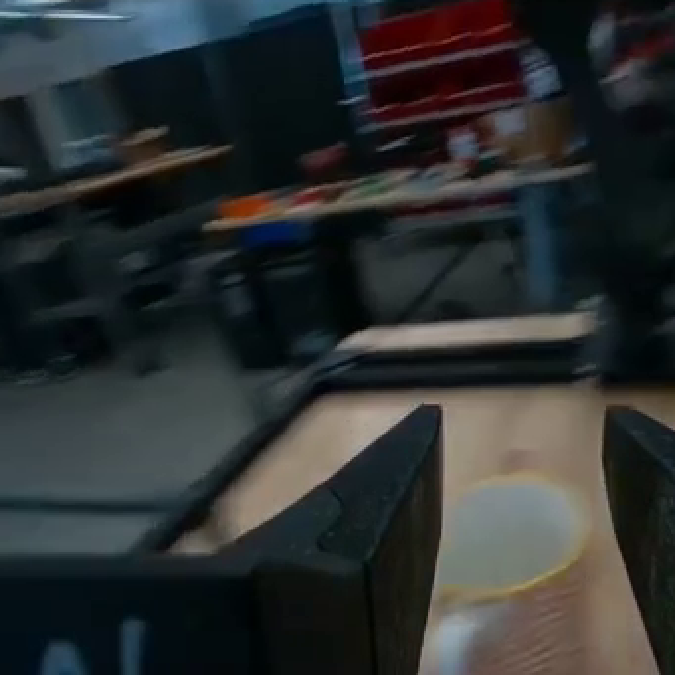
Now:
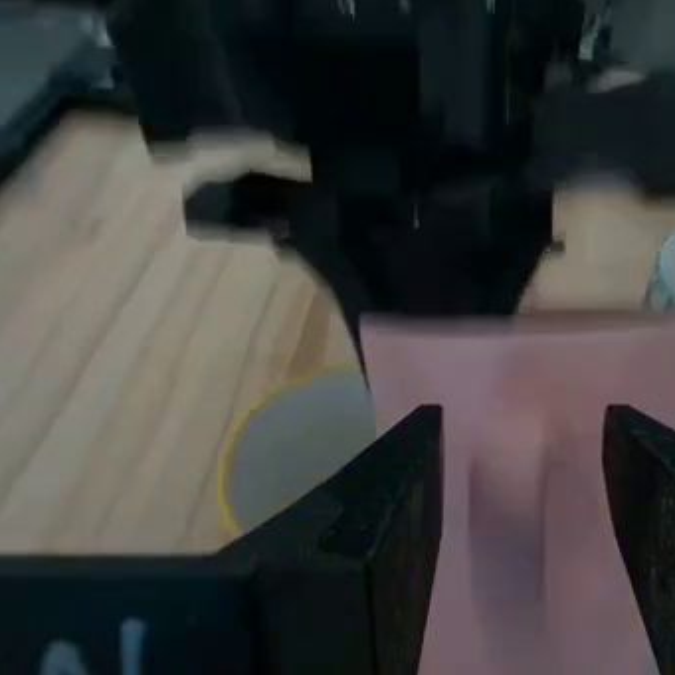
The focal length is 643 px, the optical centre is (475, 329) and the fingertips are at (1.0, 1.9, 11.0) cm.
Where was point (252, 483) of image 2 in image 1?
[463, 568]
